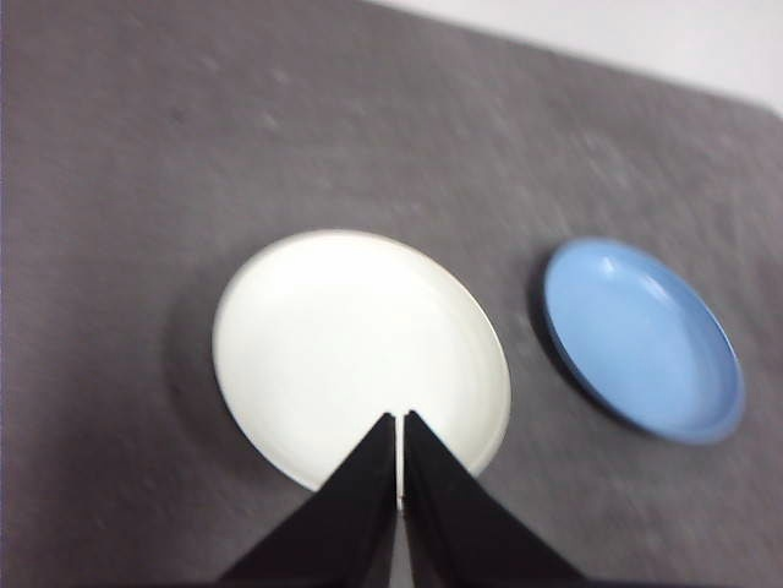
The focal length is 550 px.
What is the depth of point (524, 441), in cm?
40.4
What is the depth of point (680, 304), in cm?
54.2
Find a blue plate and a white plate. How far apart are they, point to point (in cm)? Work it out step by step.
Blue plate: pixel (638, 336), depth: about 50.9 cm
White plate: pixel (344, 327), depth: about 39.9 cm
Offset across the image: about 25.7 cm
Depth offset = 50.9 - 39.9 = 11.0 cm
Distance = sqrt(offset across the image^2 + depth offset^2) = sqrt(25.7^2 + 11.0^2) = 28.0 cm
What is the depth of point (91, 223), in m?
0.370
